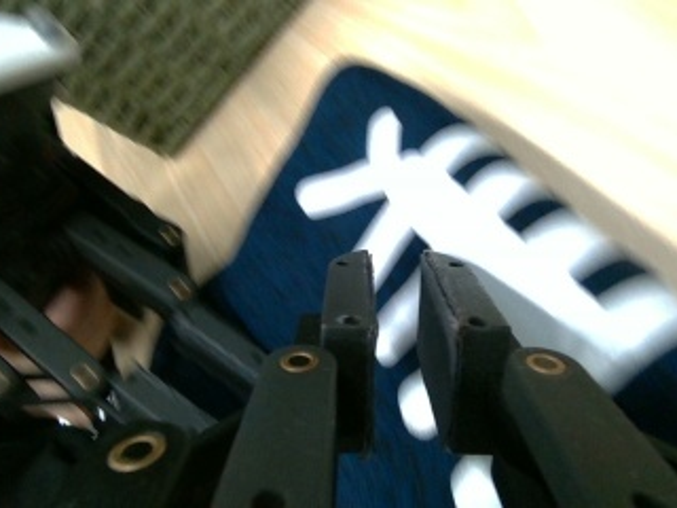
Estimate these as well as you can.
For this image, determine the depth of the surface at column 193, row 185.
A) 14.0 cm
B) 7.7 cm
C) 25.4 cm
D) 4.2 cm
C
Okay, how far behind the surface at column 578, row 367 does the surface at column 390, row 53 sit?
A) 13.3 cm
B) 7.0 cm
A
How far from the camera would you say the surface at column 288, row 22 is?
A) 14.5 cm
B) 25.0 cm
B
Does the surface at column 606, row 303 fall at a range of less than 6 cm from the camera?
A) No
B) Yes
A
